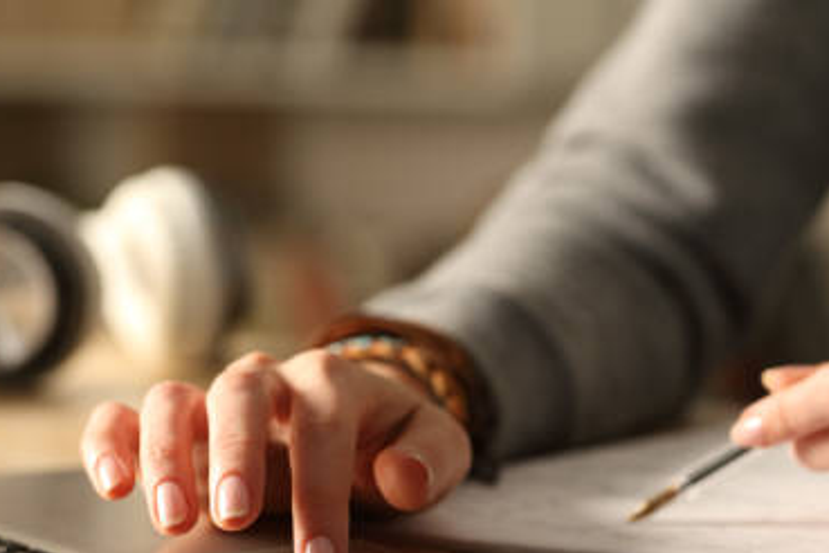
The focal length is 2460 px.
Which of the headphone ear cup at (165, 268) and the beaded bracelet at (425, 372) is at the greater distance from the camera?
The headphone ear cup.
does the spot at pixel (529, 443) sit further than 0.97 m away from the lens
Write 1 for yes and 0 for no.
0
